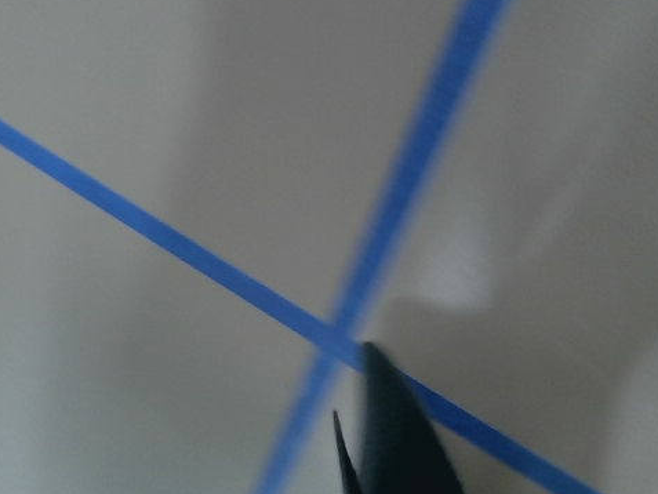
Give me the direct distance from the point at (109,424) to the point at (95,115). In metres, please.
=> 0.135m.
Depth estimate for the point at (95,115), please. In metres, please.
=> 0.219m.
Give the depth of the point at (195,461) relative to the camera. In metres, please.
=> 0.260m.
